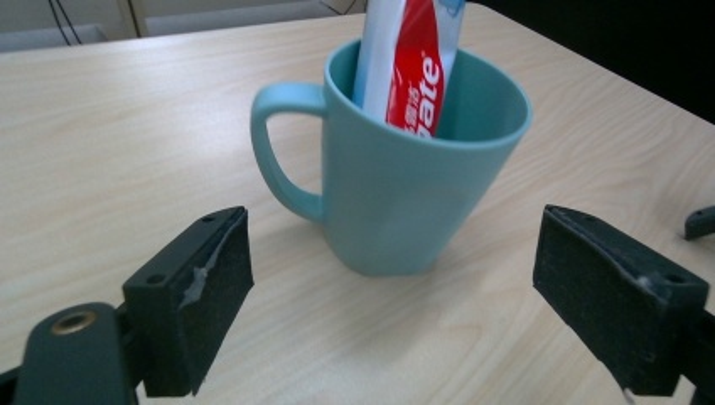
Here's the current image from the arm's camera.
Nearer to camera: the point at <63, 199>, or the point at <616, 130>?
point at <63, 199>

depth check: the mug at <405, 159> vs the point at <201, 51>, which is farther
point at <201, 51>

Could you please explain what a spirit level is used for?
A spirit level is used to check whether a surface is perfectly horizontal or vertical.

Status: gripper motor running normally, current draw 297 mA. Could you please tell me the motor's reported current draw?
The reported current draw is 297 mA.

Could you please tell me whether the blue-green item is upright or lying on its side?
It is standing upright.

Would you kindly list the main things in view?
A teal mug, a Colgate package, a wooden-looking table and black gripper jaws.

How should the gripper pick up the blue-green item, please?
Please close the jaws gently around its sides and keep it level so that its contents don't fall out.

